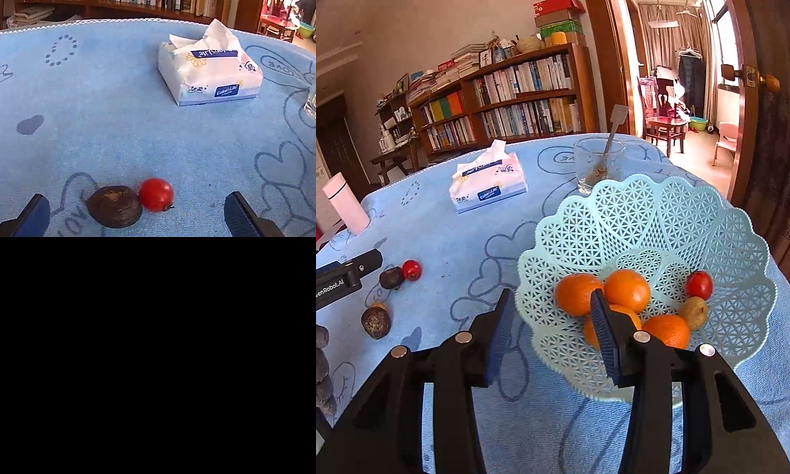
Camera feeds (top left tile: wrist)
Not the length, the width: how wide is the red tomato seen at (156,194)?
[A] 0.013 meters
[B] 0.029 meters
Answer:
B
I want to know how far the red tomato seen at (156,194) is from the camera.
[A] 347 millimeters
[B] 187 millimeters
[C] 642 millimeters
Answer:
B
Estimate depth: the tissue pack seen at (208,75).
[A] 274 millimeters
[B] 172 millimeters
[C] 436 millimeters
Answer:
A
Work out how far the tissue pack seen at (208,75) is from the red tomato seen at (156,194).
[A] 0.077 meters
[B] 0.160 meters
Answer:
B
